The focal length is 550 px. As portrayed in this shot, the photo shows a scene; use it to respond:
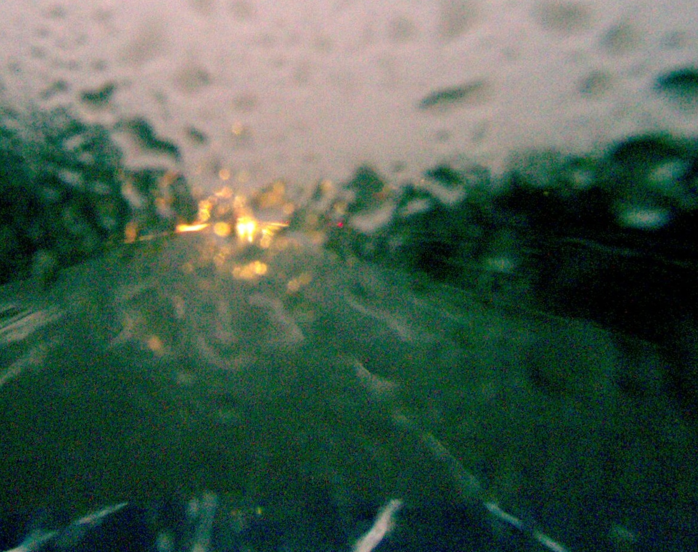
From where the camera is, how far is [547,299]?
11372 mm

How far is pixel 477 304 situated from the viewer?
11.6 m

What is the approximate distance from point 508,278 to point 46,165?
236 ft

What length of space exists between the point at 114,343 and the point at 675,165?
101 ft

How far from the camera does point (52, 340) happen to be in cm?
748

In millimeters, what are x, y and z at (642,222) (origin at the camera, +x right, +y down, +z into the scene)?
(13936, -2857, 31464)

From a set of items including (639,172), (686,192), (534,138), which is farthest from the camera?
(534,138)

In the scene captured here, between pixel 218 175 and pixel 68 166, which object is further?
pixel 68 166

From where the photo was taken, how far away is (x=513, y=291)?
12187 millimetres

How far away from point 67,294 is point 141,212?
5165 centimetres

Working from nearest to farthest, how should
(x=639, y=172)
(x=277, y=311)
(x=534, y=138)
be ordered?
(x=277, y=311) → (x=639, y=172) → (x=534, y=138)

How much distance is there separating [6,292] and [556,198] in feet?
113

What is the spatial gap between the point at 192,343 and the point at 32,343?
7.93 ft

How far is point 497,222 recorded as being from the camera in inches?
1778

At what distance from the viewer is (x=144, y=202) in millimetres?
59703

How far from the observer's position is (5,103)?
52.4 m

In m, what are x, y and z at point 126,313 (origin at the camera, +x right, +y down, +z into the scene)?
(-4.25, 0.74, 9.86)

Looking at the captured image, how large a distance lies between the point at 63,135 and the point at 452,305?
6195 centimetres

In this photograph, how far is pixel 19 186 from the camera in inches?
1485

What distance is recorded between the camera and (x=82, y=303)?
11.0 m

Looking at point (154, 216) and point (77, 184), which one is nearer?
point (77, 184)

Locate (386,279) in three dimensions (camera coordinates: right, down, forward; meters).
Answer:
(0.90, 0.07, 16.29)

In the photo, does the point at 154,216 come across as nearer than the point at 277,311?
No
